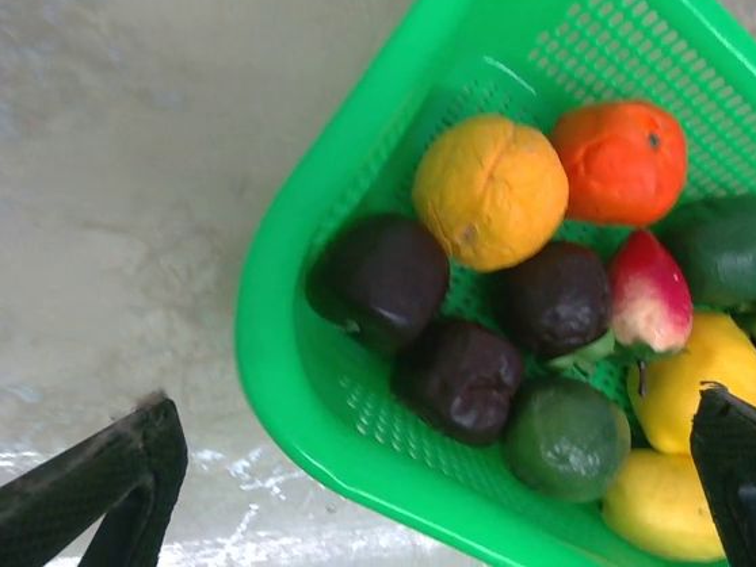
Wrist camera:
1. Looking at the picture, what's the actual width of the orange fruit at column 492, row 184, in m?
0.067 m
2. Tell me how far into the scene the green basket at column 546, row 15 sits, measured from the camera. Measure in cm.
27.1 cm
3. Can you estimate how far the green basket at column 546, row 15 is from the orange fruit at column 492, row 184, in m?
0.107 m
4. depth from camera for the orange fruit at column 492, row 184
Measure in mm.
228 mm
